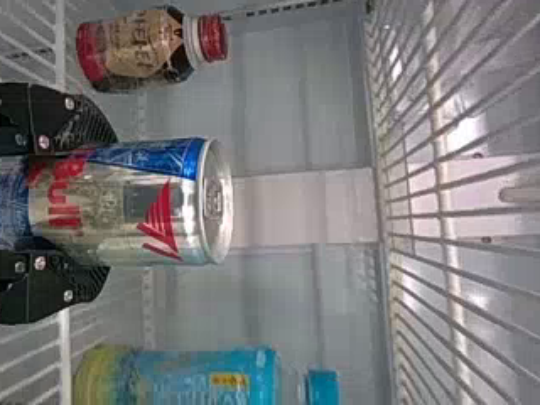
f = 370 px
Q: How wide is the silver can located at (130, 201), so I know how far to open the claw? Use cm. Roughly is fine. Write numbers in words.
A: five centimetres
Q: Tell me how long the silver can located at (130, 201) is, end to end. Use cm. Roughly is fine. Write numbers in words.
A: eight centimetres
